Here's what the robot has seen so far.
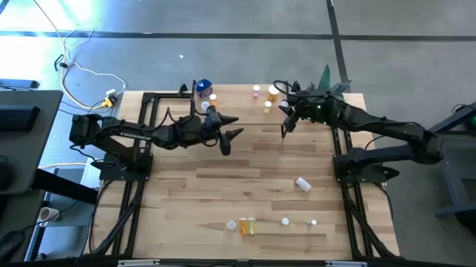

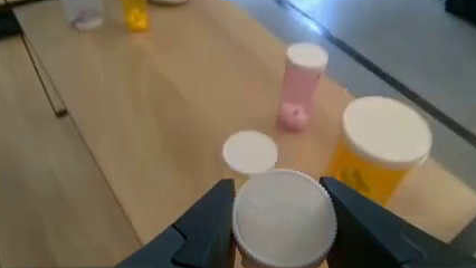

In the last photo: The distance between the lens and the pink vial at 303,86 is 23.3 centimetres.
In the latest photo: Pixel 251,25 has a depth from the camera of 35.7 centimetres.
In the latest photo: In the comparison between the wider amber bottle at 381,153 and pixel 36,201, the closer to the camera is the wider amber bottle at 381,153.
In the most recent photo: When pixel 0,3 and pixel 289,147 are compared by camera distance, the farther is pixel 0,3.
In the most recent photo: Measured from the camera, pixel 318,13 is 232.2 centimetres away.
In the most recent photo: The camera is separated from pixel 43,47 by 31.8 centimetres.
